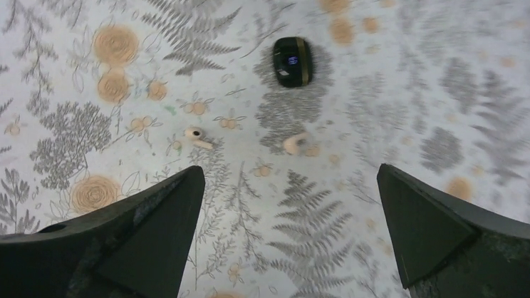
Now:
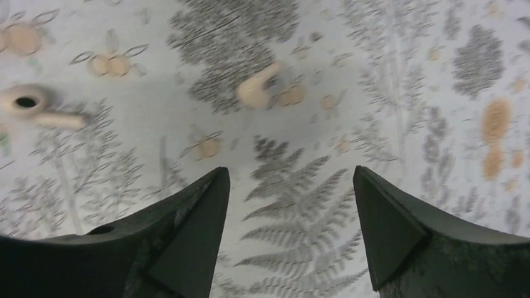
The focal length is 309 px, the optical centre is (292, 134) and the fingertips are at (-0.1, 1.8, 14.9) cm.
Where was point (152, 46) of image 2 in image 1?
[248, 117]
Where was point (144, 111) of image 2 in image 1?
[237, 146]
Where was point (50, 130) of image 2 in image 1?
[197, 147]
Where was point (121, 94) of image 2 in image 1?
[230, 137]
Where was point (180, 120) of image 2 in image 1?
[253, 154]
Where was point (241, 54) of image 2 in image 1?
[288, 126]
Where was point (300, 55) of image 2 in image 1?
[320, 131]
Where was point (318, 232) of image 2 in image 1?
[319, 238]
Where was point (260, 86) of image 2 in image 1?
[295, 143]
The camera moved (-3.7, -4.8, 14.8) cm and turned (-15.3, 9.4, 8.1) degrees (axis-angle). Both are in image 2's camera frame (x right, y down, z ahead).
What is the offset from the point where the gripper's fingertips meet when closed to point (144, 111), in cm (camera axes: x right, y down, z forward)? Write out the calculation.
Same point in image 1: (237, 146)
Lens distortion: small
Corrected for the turn = (237, 146) rotated by (15.3, -9.4, -8.1) degrees = (177, 73)
Parallax in y = 73 - 111 = -38 px
Pixels from centre = 73 - 134 = -61 px
Depth = (focal length * move down - pixels from centre * move ahead) / parallax = (309 * (-4.8) - (-61) * 14.8) / (-38) = (-1483.2 - (-902.8)) / (-38) = -580.4 / (-38) = 15.3 cm
Right of the camera = (x - centre x) * depth / focal length = (144 - 292) * 15.3 / 309 = -7.3 cm
Down from the camera = (y - centre y) * depth / focal length = (111 - 134) * 15.3 / 309 = -1.1 cm
From the fingertips = (right, down, depth) - fingertips = (-7.3, -1.1, 15.3) - (-0.1, 1.8, 14.9) = (-7.2, -2.9, 0.4) cm
Between the fingers? no
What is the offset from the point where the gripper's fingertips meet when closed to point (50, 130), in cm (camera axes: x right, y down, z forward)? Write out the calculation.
Same point in image 1: (197, 147)
Lens distortion: small
Corrected for the turn = (197, 147) rotated by (15.3, -9.4, -8.1) degrees = (132, 80)
Parallax in x = 132 - 50 = 82 px
Pixels from centre = 132 - 292 = -160 px
Depth = (focal length * move right - pixels from centre * move ahead) / parallax = (309 * (-3.7) - (-160) * 14.8) / 82 = (-1143.3 - (-2368)) / 82 = 1224.7 / 82 = 14.9 cm
Right of the camera ~ -11.8 cm
Down from the camera ~ -0.2 cm
From the fingertips = (right, down, depth) - fingertips = (-11.8, -0.2, 14.9) - (-0.1, 1.8, 14.9) = (-11.7, -2.0, 0.0) cm
Between the fingers? no
